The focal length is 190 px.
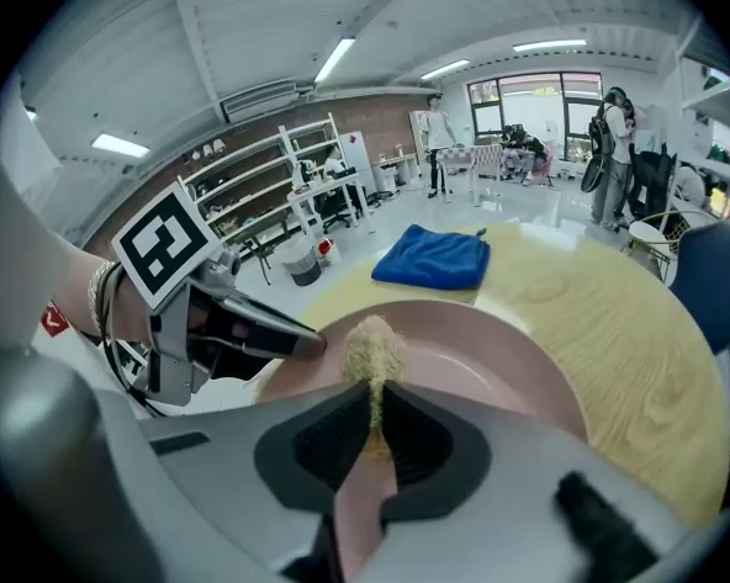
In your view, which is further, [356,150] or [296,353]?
[356,150]

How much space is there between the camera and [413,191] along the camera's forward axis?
3621mm

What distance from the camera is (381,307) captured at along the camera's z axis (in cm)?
19.0

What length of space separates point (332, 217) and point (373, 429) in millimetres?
3439

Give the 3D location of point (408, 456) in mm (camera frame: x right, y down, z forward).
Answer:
(22, 87, 77)

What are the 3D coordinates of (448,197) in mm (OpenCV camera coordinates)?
(1343, -1538, 2682)

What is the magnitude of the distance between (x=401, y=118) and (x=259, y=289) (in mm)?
5006

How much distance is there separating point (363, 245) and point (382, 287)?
6.820 feet

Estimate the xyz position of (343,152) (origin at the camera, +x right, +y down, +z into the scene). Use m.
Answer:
(-0.488, -2.944, 3.405)

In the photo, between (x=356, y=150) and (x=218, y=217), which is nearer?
(x=218, y=217)

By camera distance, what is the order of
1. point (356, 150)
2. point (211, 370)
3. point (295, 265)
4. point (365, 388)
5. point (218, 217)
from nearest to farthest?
point (365, 388) < point (211, 370) < point (295, 265) < point (218, 217) < point (356, 150)

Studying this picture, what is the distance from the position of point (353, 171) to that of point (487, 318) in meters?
2.424

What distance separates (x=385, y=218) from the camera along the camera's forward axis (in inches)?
110.33

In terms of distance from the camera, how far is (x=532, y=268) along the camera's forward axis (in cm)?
19.7

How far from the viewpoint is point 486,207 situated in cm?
220.9

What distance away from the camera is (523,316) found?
6.20 inches

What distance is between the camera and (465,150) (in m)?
1.863

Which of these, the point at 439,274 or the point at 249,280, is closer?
the point at 439,274

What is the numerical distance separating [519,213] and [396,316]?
2764 mm

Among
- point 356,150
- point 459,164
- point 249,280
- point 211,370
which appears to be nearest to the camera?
point 211,370

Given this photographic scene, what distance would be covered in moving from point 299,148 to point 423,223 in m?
3.020

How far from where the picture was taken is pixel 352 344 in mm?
125

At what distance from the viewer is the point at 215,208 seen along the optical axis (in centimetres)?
288.1
